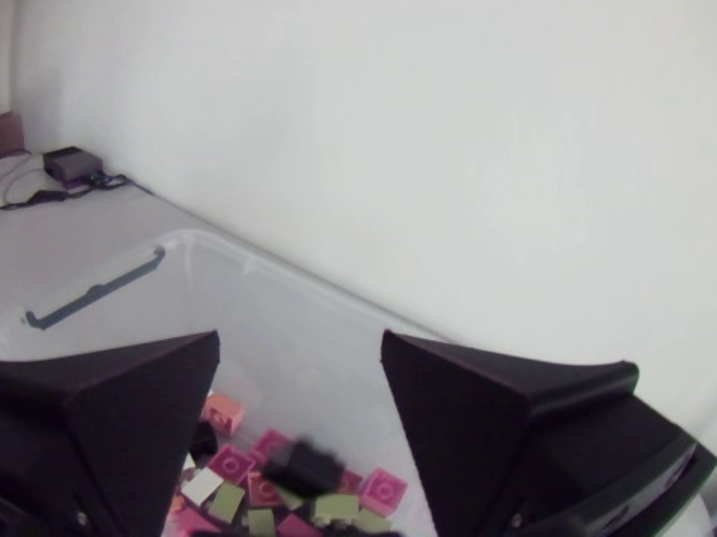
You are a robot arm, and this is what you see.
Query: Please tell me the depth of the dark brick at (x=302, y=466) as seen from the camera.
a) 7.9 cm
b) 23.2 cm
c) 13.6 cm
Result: b
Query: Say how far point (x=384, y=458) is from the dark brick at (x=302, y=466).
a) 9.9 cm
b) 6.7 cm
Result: b
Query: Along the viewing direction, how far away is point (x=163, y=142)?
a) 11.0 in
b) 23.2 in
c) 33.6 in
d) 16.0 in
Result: b
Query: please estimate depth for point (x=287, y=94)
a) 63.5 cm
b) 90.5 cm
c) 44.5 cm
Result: c
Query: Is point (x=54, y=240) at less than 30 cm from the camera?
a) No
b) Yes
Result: a
